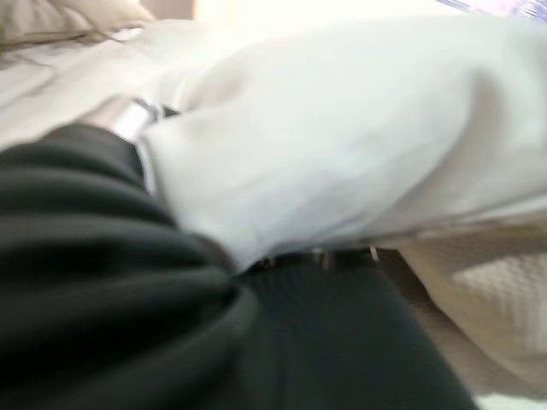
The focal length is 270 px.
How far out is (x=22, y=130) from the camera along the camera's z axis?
36.5 cm

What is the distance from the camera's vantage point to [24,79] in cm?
52.1

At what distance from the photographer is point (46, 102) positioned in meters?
0.452

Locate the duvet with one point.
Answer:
(343,137)

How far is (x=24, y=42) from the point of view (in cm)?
70.1

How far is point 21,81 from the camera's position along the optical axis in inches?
19.91

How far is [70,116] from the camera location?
42.2 centimetres

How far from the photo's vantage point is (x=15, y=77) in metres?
0.515

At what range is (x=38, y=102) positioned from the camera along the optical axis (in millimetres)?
444
